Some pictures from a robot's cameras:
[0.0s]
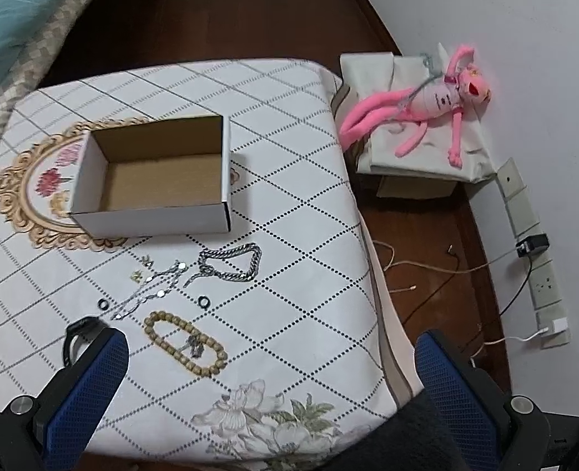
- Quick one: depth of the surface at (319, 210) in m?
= 0.420
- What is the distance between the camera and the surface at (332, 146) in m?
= 0.464
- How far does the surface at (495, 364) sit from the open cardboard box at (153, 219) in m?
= 0.891
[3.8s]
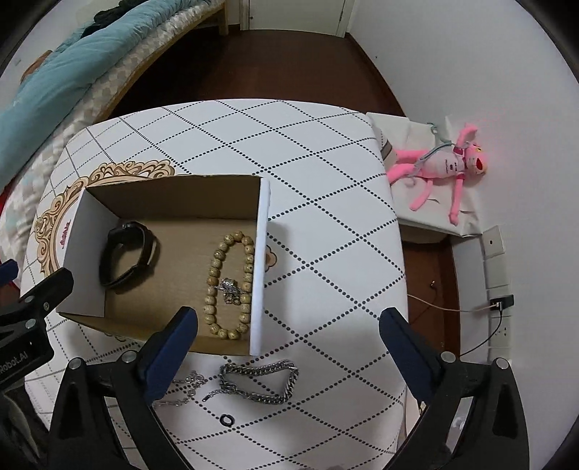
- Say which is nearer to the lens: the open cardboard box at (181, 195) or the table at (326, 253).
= open cardboard box
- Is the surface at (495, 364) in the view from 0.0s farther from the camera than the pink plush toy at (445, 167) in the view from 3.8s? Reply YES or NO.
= YES
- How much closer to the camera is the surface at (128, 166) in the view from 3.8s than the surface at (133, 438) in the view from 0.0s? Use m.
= 0.065
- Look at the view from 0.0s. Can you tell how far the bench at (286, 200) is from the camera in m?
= 0.424
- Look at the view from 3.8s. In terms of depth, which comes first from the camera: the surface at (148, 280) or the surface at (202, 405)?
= surface at (202, 405)
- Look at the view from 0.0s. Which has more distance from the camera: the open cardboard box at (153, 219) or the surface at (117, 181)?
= surface at (117, 181)
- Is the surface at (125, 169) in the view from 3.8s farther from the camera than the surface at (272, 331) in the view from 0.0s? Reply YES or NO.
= NO
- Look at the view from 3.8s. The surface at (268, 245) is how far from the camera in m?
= 0.214
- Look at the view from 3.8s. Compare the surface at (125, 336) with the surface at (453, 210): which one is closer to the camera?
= surface at (125, 336)
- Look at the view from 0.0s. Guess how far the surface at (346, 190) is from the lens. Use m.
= 0.440
